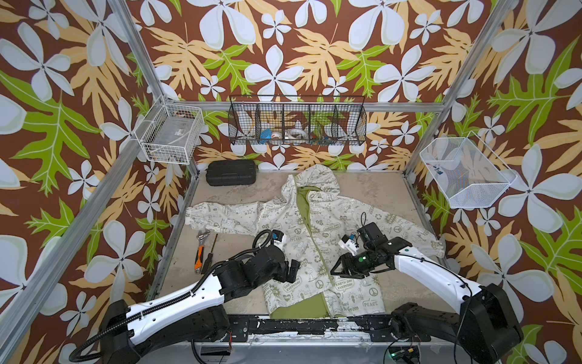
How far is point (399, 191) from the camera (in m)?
1.148
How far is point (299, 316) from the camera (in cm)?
79.1
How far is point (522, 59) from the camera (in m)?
0.650
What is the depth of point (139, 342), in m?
0.430
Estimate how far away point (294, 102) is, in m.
0.941
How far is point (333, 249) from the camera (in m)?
0.931
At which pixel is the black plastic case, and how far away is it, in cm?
(219, 172), 116.1 cm
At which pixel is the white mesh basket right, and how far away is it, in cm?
(469, 174), 83.0 cm
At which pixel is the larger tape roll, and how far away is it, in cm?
(302, 134), 99.5 cm
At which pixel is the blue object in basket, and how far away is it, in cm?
(267, 134), 94.4 cm
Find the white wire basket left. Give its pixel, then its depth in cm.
(172, 134), 87.3 cm
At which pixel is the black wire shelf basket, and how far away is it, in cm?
(265, 119), 97.7 cm
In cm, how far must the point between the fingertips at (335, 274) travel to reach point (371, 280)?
16.4
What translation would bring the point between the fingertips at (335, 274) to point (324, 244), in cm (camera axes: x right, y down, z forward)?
-1.6, -7.3, 15.8
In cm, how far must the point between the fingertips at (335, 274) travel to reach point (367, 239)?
19.0
